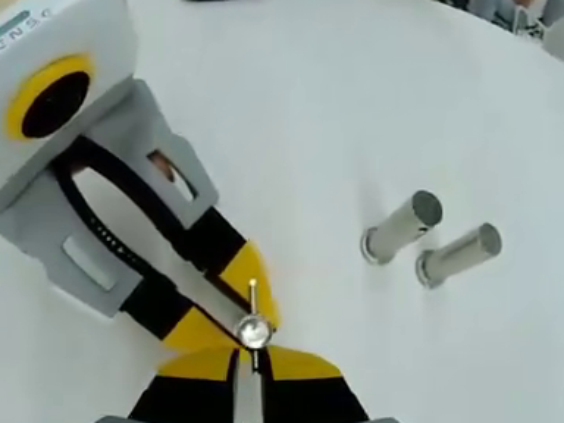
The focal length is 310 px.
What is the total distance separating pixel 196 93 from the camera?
0.23m

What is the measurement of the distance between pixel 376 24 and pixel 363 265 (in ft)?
0.95

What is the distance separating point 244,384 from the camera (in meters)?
0.16

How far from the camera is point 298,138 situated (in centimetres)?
22.6

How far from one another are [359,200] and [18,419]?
286 millimetres

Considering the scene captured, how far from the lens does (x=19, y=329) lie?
0.14 metres

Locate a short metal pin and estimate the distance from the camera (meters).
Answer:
[254, 329], 0.118 meters

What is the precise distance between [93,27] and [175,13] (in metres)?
0.30

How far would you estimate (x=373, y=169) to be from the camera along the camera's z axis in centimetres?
22.4

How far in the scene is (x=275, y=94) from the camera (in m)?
0.24

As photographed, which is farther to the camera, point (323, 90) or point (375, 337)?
point (323, 90)

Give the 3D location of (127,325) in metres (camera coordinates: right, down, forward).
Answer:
(-0.089, 0.068, 0.158)

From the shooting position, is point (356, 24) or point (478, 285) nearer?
point (478, 285)

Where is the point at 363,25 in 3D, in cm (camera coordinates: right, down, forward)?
(10.1, -21.2, 30.7)

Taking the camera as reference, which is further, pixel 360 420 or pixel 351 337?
pixel 351 337

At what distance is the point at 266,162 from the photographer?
214mm

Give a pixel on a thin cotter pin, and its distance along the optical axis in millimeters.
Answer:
[254, 294], 132 millimeters

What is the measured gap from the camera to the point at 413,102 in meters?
0.26

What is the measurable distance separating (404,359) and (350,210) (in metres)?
0.10
